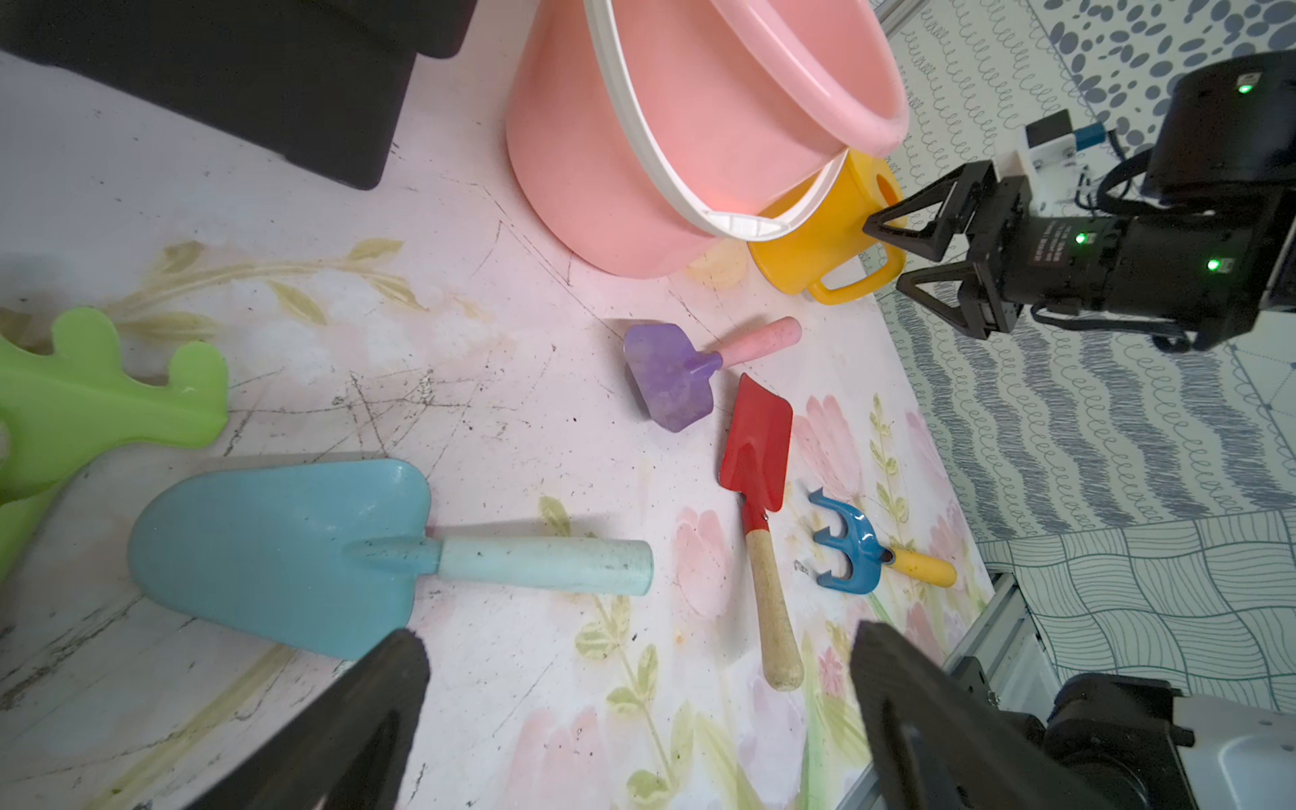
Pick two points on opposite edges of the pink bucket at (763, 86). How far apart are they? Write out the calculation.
Actual size: about 22.6 cm
Opposite edges: (507, 139), (902, 139)
Apparent size = 902 - 507 = 395 px
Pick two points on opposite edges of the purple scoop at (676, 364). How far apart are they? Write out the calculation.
Actual size: about 7.0 cm
Opposite edges: (658, 324), (700, 418)
Apparent size = sqrt((700 - 658)^2 + (418 - 324)^2) = 103 px
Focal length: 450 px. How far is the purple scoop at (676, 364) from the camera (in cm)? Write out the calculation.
Depth = focal length * actual size / apparent size = 450 * 7.0 / 103 = 30.6 cm
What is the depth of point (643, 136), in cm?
20.6
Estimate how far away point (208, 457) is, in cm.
17.4
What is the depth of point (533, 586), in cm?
21.2
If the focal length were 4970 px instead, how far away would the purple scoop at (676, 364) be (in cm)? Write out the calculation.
Depth = focal length * actual size / apparent size = 4970 * 7.0 / 103 = 337.8 cm
